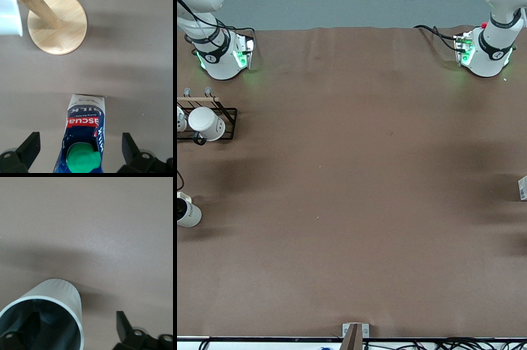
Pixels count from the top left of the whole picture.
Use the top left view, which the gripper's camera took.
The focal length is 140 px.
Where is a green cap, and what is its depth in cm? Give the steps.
Position in the image: (81, 161)
Edges: (66, 157), (100, 157)
Size in pixels = 100 − 66 = 34 px
Real size ≈ 3.6 cm
Distance from the camera = focal length × real size / size in pixels = 140 × 3.6 / 34 = 14.8 cm
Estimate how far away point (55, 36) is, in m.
0.30
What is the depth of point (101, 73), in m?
0.32
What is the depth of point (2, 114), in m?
0.35
